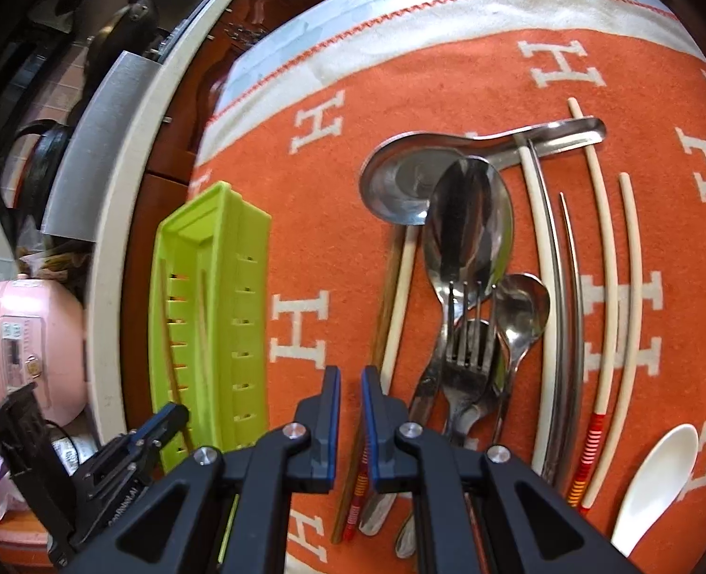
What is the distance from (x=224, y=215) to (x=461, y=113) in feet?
0.49

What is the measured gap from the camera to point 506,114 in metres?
0.11

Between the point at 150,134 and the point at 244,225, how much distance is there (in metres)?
0.29

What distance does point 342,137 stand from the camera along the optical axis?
17.1 cm

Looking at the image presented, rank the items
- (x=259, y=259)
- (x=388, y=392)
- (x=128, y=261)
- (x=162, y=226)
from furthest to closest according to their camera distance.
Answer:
1. (x=128, y=261)
2. (x=162, y=226)
3. (x=259, y=259)
4. (x=388, y=392)

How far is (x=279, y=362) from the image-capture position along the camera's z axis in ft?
0.58

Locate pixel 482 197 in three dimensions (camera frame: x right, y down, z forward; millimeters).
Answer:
(50, -35, 100)

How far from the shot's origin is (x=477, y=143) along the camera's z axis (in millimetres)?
114

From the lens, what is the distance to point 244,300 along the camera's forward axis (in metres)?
0.17

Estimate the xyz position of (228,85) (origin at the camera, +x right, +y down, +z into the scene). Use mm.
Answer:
(-174, -288, 308)

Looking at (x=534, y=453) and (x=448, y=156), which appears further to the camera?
(x=448, y=156)

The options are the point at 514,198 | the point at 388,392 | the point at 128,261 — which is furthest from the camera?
the point at 128,261

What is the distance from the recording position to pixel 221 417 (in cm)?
14.3

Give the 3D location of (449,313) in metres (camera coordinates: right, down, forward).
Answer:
(0.041, 0.011, 0.117)

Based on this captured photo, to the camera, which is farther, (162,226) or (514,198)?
(162,226)

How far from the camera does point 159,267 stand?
214mm

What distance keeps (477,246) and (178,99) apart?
485mm

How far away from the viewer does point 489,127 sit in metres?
0.12

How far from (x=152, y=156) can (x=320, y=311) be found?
0.36 metres

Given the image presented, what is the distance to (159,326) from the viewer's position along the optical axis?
0.21m

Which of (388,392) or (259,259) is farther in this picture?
(259,259)

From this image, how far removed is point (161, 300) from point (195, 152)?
0.933ft

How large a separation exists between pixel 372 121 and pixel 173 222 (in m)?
0.18
